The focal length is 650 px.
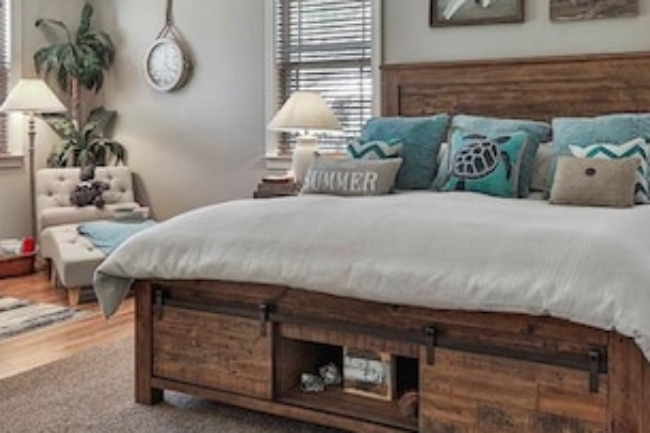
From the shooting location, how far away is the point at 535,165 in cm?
319

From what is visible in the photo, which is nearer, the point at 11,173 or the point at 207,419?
the point at 207,419

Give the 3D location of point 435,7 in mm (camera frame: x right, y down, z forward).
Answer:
(743, -1405, 4207)

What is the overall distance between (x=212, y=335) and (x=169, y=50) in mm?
3553

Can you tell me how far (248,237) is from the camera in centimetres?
245

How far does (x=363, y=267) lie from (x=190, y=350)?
0.88 m

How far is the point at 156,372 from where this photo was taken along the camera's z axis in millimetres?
2802

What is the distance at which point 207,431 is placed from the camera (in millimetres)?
2569

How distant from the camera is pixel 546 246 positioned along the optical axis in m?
1.89

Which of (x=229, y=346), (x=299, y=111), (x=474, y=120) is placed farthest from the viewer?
(x=299, y=111)

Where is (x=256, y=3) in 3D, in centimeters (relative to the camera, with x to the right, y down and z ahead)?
(-52, -167, 508)

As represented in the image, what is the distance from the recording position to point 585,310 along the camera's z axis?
1733mm

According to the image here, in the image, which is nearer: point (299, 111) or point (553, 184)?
point (553, 184)

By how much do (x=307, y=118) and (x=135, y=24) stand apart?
7.63 ft

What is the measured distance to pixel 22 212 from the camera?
5.98m

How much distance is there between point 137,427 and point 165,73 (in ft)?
11.8

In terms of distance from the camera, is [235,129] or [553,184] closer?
[553,184]

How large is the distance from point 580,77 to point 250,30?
2.64 m

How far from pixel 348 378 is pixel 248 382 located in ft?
1.21

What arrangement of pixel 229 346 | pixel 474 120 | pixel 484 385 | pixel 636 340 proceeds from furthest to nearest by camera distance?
pixel 474 120 → pixel 229 346 → pixel 484 385 → pixel 636 340

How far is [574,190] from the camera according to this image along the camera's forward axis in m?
2.66

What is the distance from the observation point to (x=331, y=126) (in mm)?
4358

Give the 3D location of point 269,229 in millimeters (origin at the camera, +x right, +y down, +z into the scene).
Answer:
(-184, 35, 2445)
